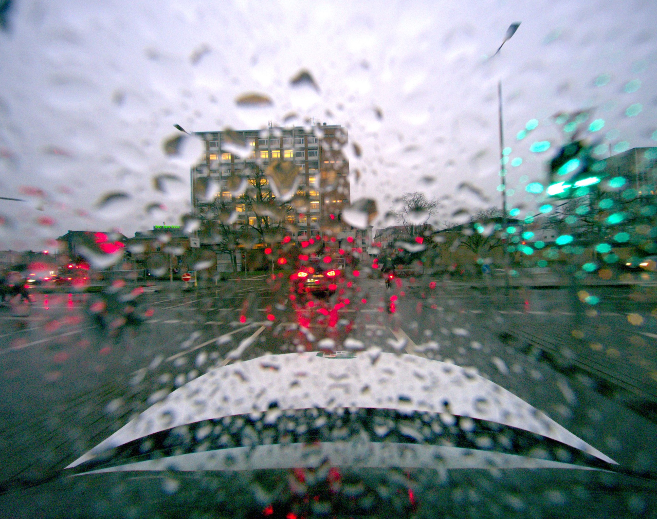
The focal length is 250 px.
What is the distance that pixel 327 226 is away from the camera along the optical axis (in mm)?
67234

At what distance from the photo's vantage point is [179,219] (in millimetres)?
18809

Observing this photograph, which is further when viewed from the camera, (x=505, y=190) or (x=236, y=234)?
(x=236, y=234)

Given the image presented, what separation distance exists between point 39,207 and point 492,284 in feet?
85.4

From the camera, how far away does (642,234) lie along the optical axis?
28060mm

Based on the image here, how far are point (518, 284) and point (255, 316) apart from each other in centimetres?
1259

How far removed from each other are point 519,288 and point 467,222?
2175 centimetres

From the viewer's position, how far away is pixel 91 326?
8.49ft

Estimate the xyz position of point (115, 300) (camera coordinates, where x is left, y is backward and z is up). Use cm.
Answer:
(231, -262, -45)

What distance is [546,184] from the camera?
13.8 ft

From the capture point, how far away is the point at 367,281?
1230cm

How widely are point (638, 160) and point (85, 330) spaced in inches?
301

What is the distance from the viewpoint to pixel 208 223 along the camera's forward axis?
19842 millimetres

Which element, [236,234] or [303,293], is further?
[236,234]

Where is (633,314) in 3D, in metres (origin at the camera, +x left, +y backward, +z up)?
(-7.11, -5.83, -1.32)

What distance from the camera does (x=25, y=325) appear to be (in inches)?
483

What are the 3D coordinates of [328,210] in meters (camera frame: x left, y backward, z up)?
(1.20, -67.11, 12.81)

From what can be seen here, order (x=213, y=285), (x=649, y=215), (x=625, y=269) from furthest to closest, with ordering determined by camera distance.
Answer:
(x=649, y=215) > (x=625, y=269) > (x=213, y=285)

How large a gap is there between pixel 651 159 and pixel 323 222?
2534 inches

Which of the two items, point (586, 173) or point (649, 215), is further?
point (649, 215)

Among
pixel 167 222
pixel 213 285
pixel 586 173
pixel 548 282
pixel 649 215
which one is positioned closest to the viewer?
pixel 586 173

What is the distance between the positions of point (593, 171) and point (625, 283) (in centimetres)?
1187

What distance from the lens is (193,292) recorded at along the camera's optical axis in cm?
1764
